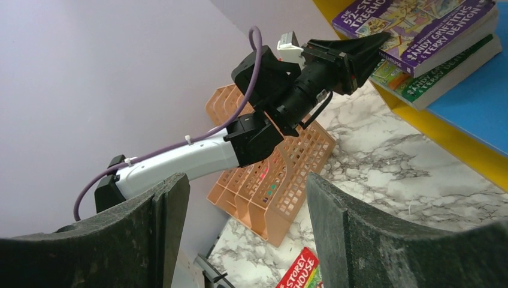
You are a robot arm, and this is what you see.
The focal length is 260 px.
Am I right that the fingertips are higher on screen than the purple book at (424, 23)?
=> No.
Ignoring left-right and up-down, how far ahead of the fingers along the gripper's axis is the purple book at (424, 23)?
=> Approximately 29.4 centimetres.
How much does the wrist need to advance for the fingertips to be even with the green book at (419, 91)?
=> Approximately 23.2 centimetres.
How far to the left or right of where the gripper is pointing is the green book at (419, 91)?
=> Right by 25.4 centimetres.
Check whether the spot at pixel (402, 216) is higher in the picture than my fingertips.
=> No.
